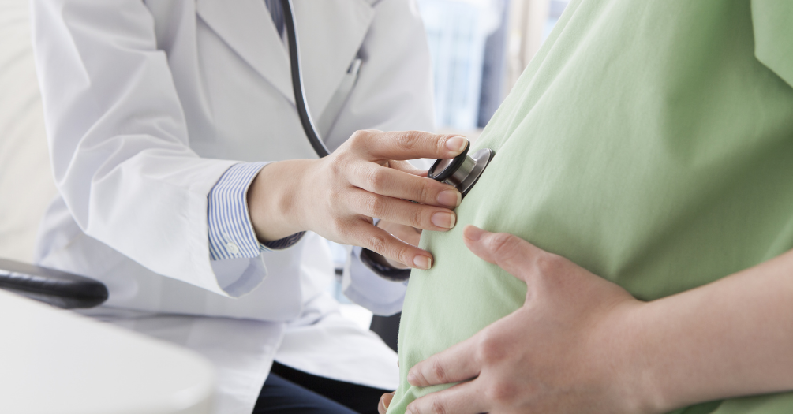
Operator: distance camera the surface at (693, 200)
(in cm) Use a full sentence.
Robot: Seen from the camera, the surface at (693, 200) lies at a depth of 33.8 cm.
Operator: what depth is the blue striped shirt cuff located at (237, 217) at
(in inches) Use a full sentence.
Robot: Seen from the camera, the blue striped shirt cuff located at (237, 217) lies at a depth of 21.4 in.
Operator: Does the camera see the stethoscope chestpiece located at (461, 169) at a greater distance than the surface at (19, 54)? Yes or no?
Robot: no
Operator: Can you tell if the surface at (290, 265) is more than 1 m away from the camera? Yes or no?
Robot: no
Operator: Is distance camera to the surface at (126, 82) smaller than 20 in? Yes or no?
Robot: no
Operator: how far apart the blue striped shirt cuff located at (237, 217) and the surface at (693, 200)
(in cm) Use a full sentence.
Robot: Measured point to point, the blue striped shirt cuff located at (237, 217) and the surface at (693, 200) are 34.7 cm apart.
